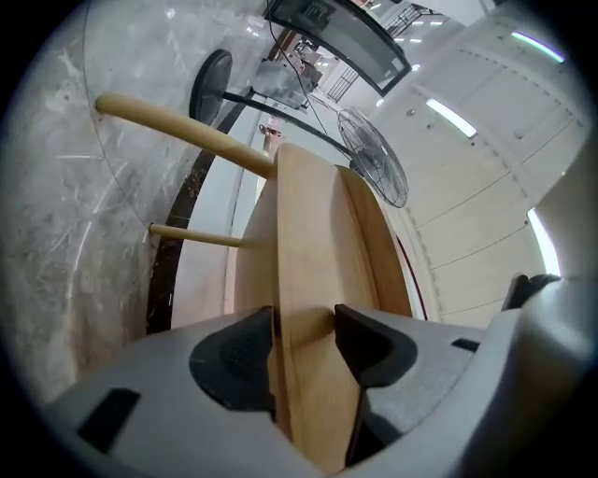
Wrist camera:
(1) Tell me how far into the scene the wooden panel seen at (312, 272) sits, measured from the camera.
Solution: 10.8 cm
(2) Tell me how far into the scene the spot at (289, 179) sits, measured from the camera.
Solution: 13.1 cm
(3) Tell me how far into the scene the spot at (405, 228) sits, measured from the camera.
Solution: 199.4 cm
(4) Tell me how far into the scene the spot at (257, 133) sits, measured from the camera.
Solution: 101.3 cm
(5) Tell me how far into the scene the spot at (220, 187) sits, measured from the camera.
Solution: 65.7 cm
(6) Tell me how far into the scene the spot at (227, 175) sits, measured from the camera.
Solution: 71.4 cm
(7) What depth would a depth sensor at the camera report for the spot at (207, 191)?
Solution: 61.0 cm
